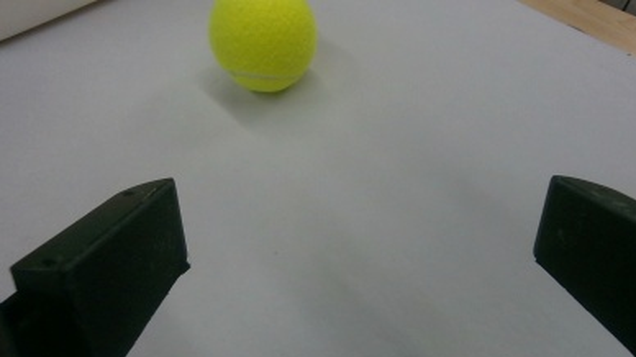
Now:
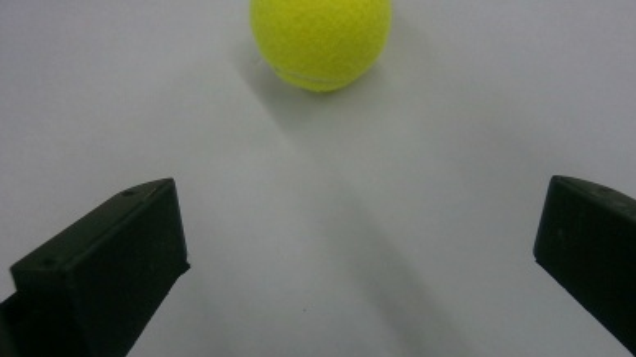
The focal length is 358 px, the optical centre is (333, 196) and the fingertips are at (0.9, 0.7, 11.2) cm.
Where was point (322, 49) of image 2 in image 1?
[265, 49]
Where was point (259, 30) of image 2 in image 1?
[217, 42]
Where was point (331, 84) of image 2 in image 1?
[277, 81]
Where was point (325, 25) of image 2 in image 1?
[266, 29]
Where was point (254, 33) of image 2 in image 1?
[213, 48]
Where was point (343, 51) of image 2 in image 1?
[282, 49]
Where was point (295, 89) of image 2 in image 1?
[249, 93]
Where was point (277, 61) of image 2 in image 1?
[233, 64]
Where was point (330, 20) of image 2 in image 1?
[269, 26]
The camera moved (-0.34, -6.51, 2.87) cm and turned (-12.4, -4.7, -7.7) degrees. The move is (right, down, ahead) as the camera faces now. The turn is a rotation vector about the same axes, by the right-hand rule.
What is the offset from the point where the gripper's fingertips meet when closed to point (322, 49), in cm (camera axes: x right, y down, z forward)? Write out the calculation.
In image 1: (265, 49)
Lens distortion: small
Without the rotation = (265, 49) rotated by (12.4, 4.7, 7.7) degrees = (317, -57)
Parallax in y = -57 - 49 = -106 px
Pixels from centre = -57 - 196 = -253 px
Depth = (focal length * move down - pixels from centre * move ahead) / parallax = (358 * (-6.51) - (-253) * 2.87) / (-106) = (-2330.58 - (-726.11)) / (-106) = -1604.47 / (-106) = 15.1 cm
Right of the camera = (x - centre x) * depth / focal length = (322 - 333) * 15.1 / 358 = -0.5 cm
Down from the camera = (y - centre y) * depth / focal length = (49 - 196) * 15.1 / 358 = -6.2 cm
From the fingertips = (right, down, depth) - fingertips = (-0.5, -6.2, 15.1) - (0.9, 0.7, 11.2) = (-1.4, -6.9, 3.9) cm
Between the fingers? no
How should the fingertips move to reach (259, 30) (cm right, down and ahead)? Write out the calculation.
In image 1: (217, 42)
Lens distortion: small
Without the rotation = (217, 42) rotated by (12.4, 4.7, 7.7) degrees = (265, -71)
Parallax in y = -71 - 30 = -101 px
Pixels from centre = -71 - 196 = -267 px
Depth = (focal length * move down - pixels from centre * move ahead) / parallax = (358 * (-6.51) - (-267) * 2.87) / (-101) = (-2330.58 - (-766.29)) / (-101) = -1564.29 / (-101) = 15.5 cm
Right of the camera = (x - centre x) * depth / focal length = (259 - 333) * 15.5 / 358 = -3.2 cm
Down from the camera = (y - centre y) * depth / focal length = (30 - 196) * 15.5 / 358 = -7.2 cm
From the fingertips = (right, down, depth) - fingertips = (-3.2, -7.2, 15.5) - (0.9, 0.7, 11.2) = (-4.1, -7.9, 4.3) cm
Between the fingers? no
